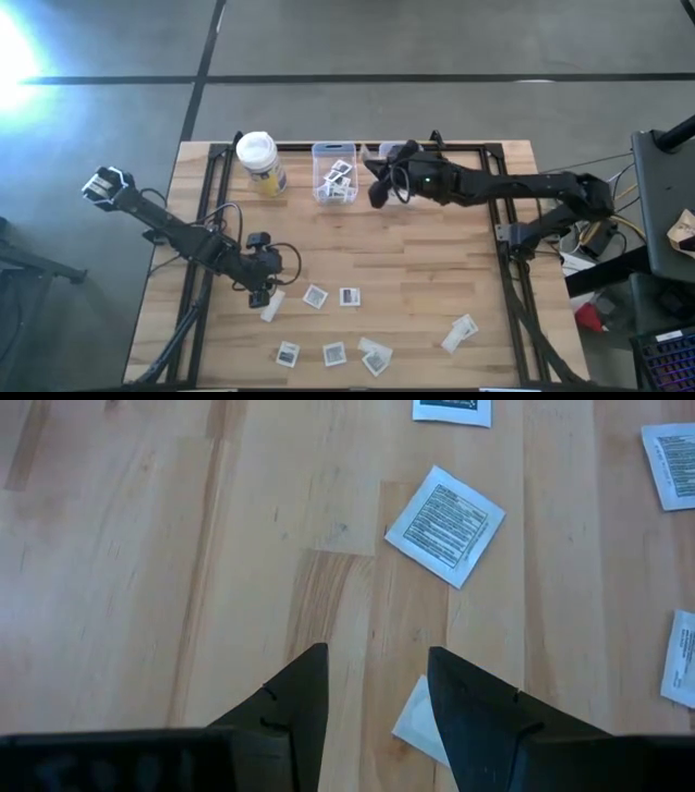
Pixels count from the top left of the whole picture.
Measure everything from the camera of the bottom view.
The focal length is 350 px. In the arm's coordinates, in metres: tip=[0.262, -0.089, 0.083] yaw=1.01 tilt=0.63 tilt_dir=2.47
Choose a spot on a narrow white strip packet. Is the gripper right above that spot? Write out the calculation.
Narrow white strip packet: pixel (418, 724)
Spot straight below the gripper: (359, 675)
Offset right in the image: about 0.031 m
Offset up in the image: about -0.025 m
Image right, in the arm's axes = (cos(yaw), sin(yaw)) = (cos(1.01), sin(1.01)) = (0.532, 0.847)
Image up, in the arm's axes = (-sin(yaw), cos(yaw)) = (-0.847, 0.532)
Move = offset right * image right + offset up * image up = 0.031 * (0.532, 0.847) + (-0.025) * (-0.847, 0.532) = (0.038, 0.013) m
Goal = tip + move = (0.262, -0.089) + (0.038, 0.013) = (0.300, -0.076) m
Distance to move = sqrt(0.038^2 + 0.013^2) = 0.040 m
Lined up (within 0.02 m)? 0.040 >= 0.02, so no
